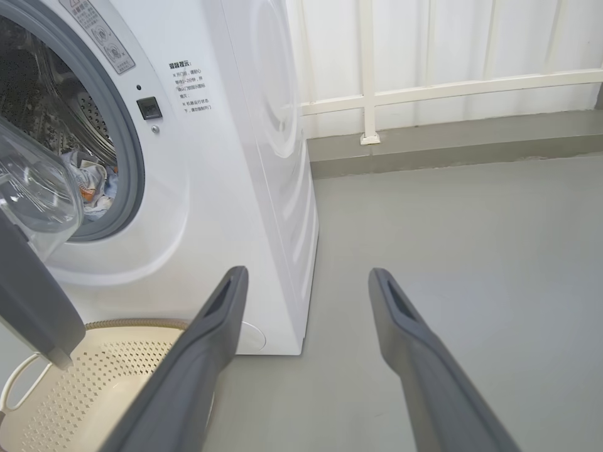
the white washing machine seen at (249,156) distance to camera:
33.2 cm
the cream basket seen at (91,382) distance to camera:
51.7 cm
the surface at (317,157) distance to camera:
102.0 cm
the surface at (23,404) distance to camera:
42.4 cm
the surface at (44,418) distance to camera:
44.4 cm
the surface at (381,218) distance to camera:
80.9 cm
